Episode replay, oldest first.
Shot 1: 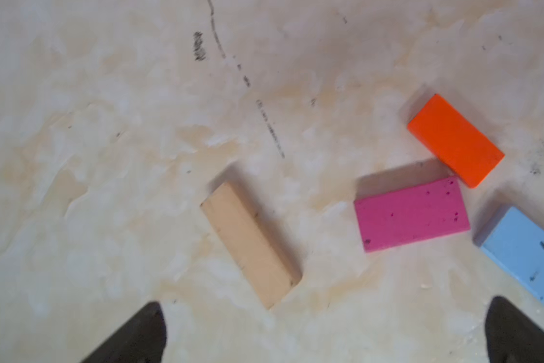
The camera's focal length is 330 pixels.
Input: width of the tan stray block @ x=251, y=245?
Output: About 2.6 cm.
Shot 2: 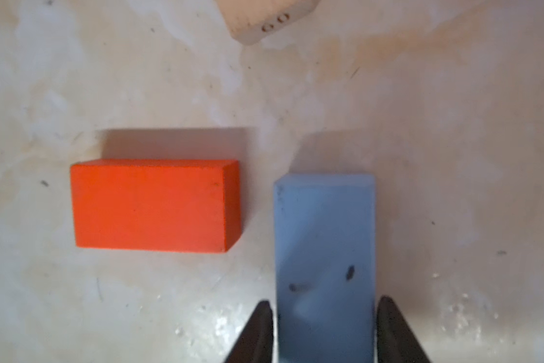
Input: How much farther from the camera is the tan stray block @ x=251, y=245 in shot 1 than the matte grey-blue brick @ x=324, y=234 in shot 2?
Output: 11.2 cm.
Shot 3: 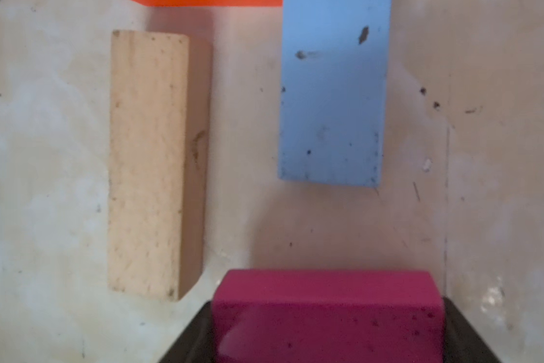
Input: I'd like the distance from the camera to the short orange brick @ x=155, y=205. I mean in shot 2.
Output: About 10.0 cm.
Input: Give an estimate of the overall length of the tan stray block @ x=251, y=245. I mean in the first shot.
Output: About 7.4 cm.
